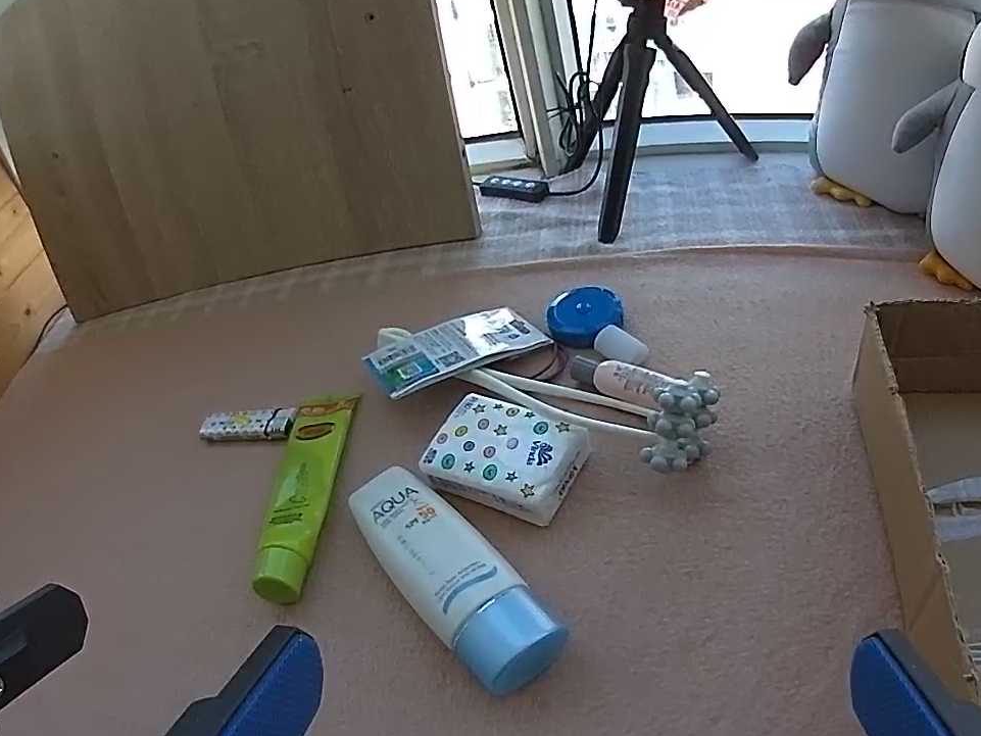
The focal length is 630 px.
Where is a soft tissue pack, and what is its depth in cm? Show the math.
Position in the image: (504, 461)
Edges: (485, 505), (523, 407)
Size in the image = sqrt((523 - 485)^2 + (505 - 407)^2) = 105 px
Actual size ≈ 5.6 cm
Depth = focal length * actual size / size in the image = 630 * 5.6 / 105 = 33.6 cm
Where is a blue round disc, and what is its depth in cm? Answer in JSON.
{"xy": [582, 314], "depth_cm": 40.0}
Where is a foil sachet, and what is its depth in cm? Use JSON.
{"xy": [449, 348], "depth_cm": 38.3}
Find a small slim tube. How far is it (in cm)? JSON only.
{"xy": [623, 379], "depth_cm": 35.2}
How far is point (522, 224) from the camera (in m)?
0.516
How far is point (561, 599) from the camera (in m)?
0.291
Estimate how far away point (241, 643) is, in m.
0.295
